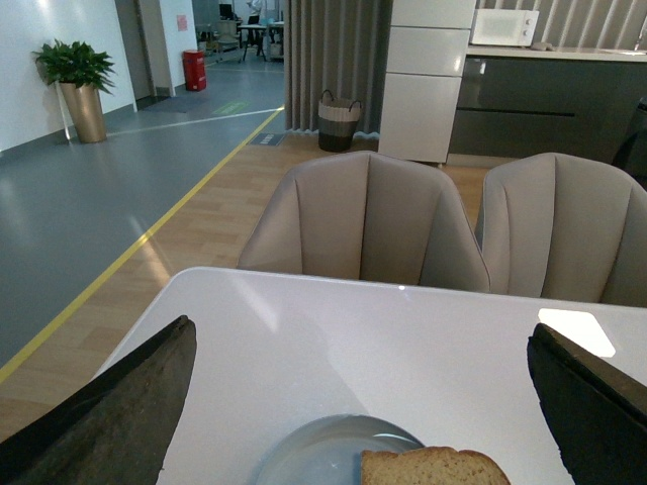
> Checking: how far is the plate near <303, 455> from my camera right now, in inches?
Approx. 16.7in
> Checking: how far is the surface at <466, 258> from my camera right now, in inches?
Approx. 29.2in
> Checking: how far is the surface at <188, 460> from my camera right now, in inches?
Approx. 17.5in
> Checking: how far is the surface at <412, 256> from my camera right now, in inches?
Approx. 32.3in
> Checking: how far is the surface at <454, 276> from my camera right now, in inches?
Approx. 29.9in
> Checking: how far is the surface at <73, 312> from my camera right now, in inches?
Approx. 69.0in
